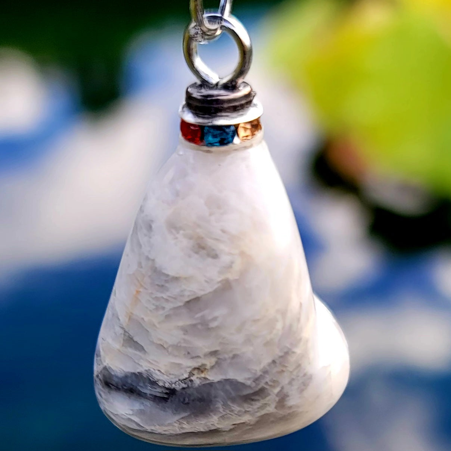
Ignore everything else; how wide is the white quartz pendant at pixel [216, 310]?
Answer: My estimate is 0.7 inches.
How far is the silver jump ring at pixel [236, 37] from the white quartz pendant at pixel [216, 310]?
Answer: 0.8 inches or so.
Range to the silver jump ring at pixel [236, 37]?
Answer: About 2.5 inches.
